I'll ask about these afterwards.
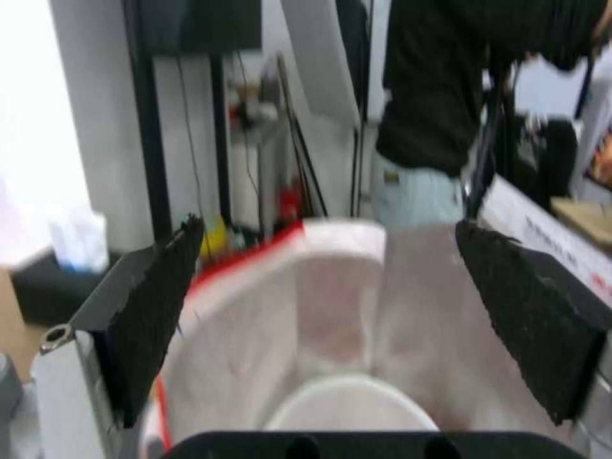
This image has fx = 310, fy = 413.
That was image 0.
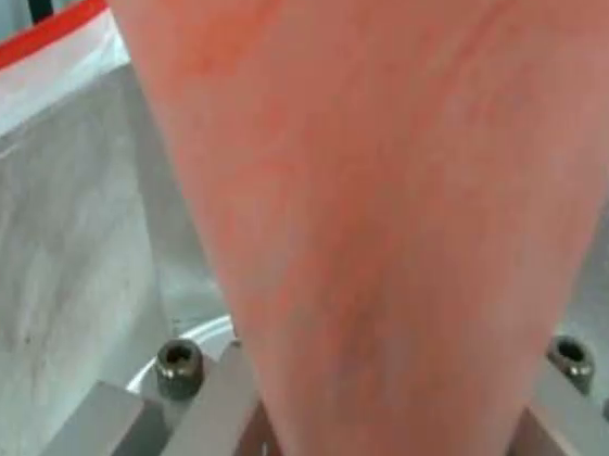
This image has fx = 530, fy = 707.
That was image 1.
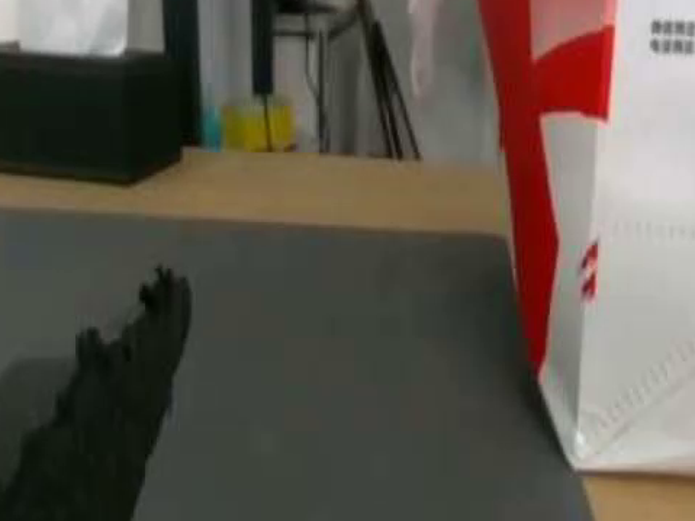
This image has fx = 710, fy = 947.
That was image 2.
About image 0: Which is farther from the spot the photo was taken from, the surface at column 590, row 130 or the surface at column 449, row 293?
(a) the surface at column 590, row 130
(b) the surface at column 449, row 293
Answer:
a
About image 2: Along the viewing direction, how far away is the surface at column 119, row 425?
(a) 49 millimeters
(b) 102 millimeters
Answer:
b
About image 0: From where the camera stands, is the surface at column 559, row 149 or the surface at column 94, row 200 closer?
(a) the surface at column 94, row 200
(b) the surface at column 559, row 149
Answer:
a
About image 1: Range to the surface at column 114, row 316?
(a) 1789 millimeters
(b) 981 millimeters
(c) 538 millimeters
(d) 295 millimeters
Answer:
d
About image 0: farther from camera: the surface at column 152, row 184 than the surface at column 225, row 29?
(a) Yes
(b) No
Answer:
b
